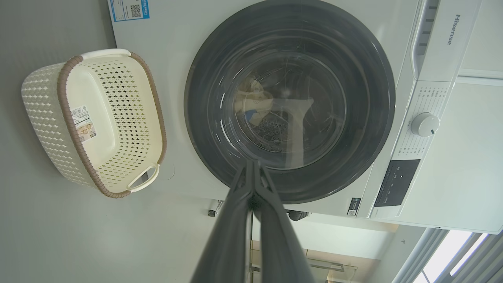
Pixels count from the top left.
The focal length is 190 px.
- viewer distance to the white dial located at column 424, row 124: 403 mm
- the white dial located at column 424, row 124 width: 55 mm
